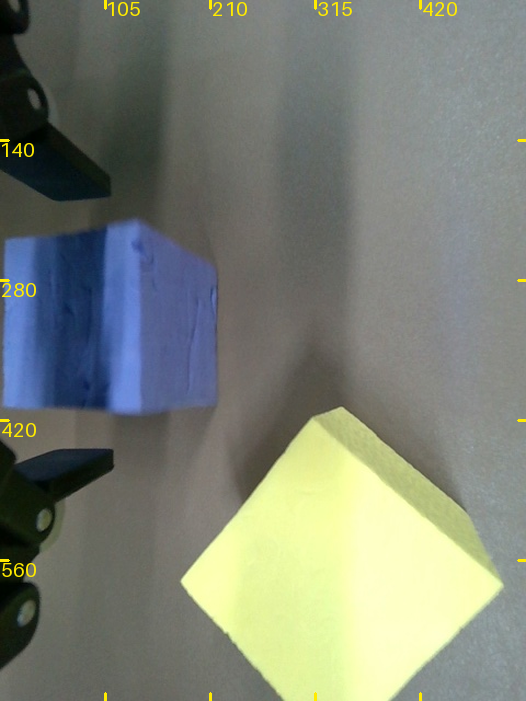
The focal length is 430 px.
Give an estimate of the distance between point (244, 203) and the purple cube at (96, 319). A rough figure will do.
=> 9 cm.
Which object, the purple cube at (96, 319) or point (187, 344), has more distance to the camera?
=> Point (187, 344).
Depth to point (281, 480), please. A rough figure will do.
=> 11 cm.
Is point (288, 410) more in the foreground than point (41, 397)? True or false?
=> False.
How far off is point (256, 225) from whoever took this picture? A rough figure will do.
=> 19 cm.
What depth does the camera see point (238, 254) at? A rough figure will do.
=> 19 cm.
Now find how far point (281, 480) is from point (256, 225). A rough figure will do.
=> 12 cm.
